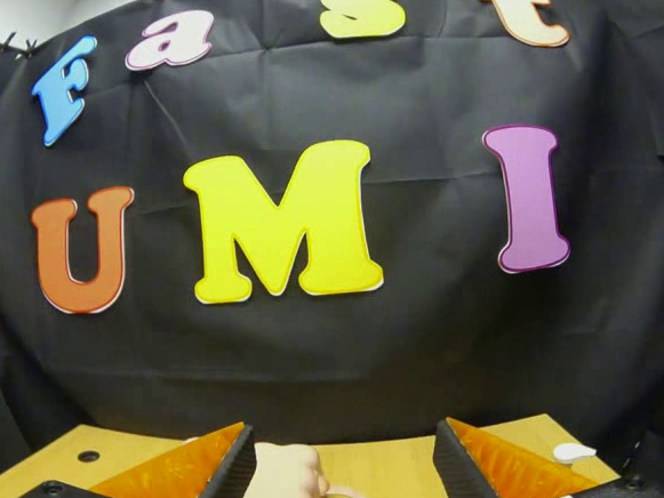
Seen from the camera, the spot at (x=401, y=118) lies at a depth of 0.58 m.
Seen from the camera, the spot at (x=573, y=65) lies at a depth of 0.53 m.
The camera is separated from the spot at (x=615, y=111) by 0.52 m.
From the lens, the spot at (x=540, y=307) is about 0.55 m away.
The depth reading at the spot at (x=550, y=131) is 0.55 m.
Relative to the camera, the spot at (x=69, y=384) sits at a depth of 0.61 m.
